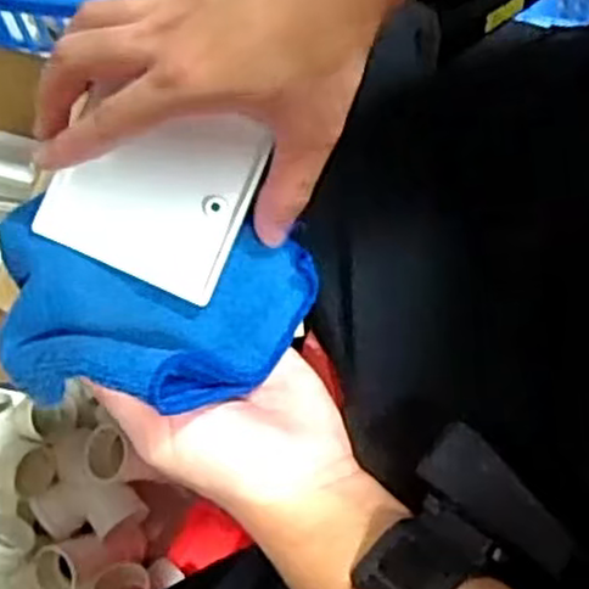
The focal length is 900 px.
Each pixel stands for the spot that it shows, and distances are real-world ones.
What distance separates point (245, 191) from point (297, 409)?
0.099 m

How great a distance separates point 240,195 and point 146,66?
6.9 centimetres

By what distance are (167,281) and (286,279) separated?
0.177ft

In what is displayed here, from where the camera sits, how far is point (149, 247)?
407 millimetres

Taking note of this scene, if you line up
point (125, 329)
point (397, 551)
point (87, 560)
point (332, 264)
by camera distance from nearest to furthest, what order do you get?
1. point (397, 551)
2. point (125, 329)
3. point (332, 264)
4. point (87, 560)

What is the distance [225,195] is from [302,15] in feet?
0.292

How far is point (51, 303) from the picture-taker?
398mm

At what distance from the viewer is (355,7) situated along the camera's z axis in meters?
0.349

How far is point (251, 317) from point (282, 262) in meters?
0.029

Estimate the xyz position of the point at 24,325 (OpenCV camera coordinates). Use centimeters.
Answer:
(-11.8, 1.4, 39.7)

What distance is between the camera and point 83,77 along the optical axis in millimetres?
371

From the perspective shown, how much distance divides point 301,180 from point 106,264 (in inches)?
3.73

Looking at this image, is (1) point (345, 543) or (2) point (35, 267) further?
(2) point (35, 267)

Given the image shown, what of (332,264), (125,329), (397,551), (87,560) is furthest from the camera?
(87,560)

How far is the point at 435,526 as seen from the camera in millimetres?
367

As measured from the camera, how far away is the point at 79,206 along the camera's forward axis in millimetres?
408

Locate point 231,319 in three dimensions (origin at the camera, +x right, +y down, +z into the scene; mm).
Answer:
(-28, 11, 406)

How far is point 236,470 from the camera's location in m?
0.368

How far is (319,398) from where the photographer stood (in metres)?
0.404

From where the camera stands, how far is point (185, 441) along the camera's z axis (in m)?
0.366

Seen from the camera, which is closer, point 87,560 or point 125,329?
point 125,329

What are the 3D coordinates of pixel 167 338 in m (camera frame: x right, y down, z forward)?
(-0.056, 0.020, 0.399)

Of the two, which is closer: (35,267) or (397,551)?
(397,551)
